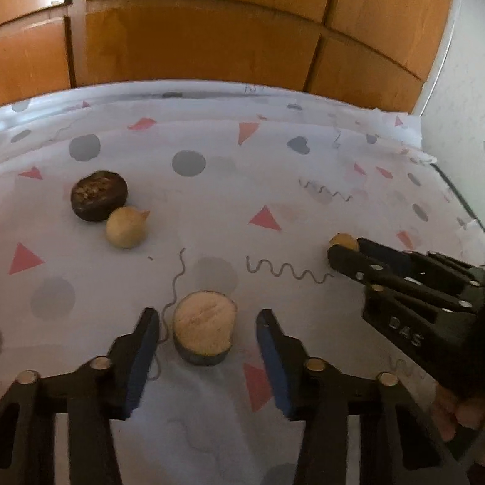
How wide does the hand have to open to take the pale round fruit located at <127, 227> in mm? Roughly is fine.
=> 27 millimetres
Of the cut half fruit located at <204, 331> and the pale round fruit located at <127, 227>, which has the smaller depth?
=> The cut half fruit
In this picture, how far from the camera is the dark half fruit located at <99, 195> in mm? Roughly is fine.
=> 164 millimetres
